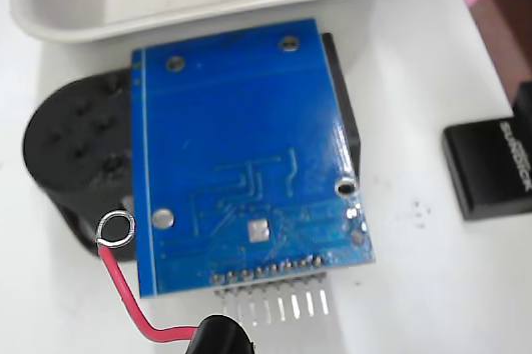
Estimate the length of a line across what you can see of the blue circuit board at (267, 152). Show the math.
Physical size ≈ 8.1 cm
Edge pixels: (133, 175), (344, 140)
Size in pixels = √((344 - 133)² + (175 - 140)²) = 214 px
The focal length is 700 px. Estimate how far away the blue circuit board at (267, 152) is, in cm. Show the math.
Distance from the camera = focal length · physical size / size in pixels = 700 · 8.1 / 214 = 26.5 cm
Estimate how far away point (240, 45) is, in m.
0.283
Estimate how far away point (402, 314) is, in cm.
30.1
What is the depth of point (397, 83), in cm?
36.1
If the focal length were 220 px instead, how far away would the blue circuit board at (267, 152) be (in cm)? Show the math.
Distance from the camera = focal length · physical size / size in pixels = 220 · 8.1 / 214 = 8.3 cm
